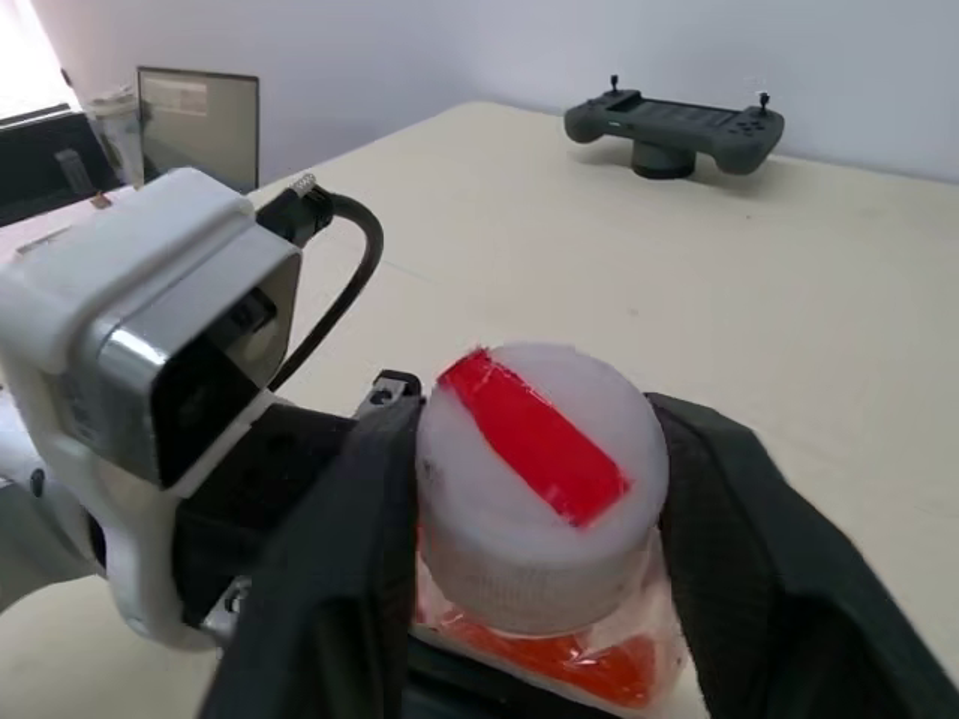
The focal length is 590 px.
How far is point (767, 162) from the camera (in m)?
0.62
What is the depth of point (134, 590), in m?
0.13
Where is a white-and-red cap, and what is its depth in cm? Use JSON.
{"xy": [537, 480], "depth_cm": 8.0}
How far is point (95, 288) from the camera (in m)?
0.09
